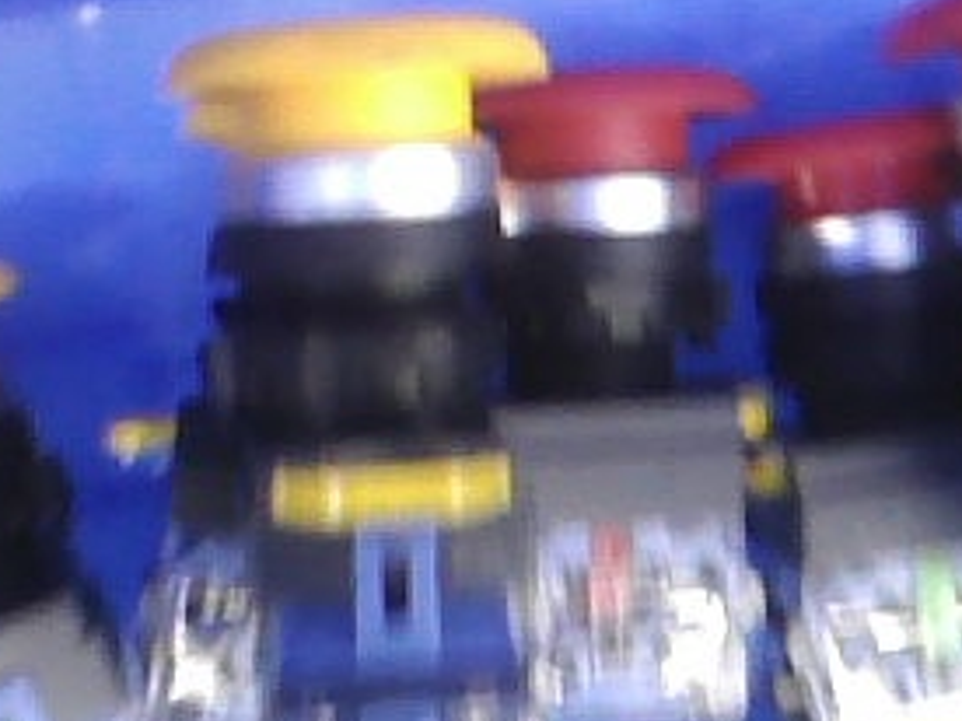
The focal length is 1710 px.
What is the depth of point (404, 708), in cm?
17.3
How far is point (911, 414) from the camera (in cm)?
21.1
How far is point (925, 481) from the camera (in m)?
0.208
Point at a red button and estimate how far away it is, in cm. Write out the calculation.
Position in the image: (613, 120)
Edges: (613, 67), (619, 172)
Apparent size = √((619 - 613)² + (172 - 67)²) = 105 px
Actual size ≈ 1.2 cm
Depth = focal length · actual size / apparent size = 1710 · 1.2 / 105 = 19.5 cm
